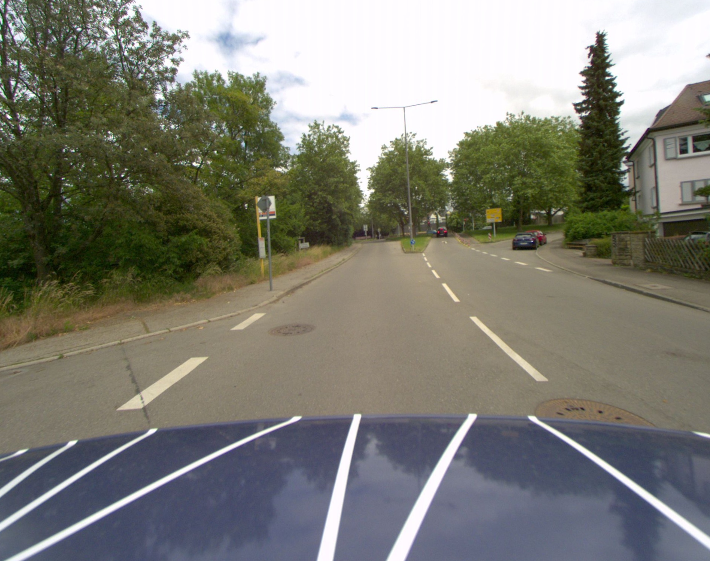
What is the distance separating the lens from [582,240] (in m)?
23.3

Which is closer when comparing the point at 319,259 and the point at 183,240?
the point at 183,240

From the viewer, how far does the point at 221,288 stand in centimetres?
1112

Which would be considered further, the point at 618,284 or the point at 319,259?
the point at 319,259

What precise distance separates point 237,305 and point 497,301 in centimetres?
669

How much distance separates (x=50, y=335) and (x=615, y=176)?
108 feet

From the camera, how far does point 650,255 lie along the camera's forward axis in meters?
11.6

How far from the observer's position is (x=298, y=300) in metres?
10.2

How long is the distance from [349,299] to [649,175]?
85.3ft

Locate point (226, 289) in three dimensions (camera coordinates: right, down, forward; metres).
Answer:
(-4.13, 0.27, 11.16)

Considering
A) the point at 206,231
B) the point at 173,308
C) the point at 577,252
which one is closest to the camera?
the point at 173,308

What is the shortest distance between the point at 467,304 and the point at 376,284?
4424mm

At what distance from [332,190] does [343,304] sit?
73.5ft

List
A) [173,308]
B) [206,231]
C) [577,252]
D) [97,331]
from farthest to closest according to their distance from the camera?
[577,252] > [206,231] > [173,308] > [97,331]

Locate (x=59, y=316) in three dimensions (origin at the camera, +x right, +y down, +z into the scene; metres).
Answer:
(-6.21, 0.74, 7.35)

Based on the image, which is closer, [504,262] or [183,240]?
[183,240]

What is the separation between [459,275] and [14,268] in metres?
13.2

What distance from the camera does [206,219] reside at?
11.8m

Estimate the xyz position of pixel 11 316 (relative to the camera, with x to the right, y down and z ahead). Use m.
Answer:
(-7.98, 0.80, 8.14)

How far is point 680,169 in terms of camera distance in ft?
65.8

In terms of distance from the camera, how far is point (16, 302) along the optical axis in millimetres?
8285

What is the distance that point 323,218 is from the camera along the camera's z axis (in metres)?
35.3

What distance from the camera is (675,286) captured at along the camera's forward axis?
8.93m
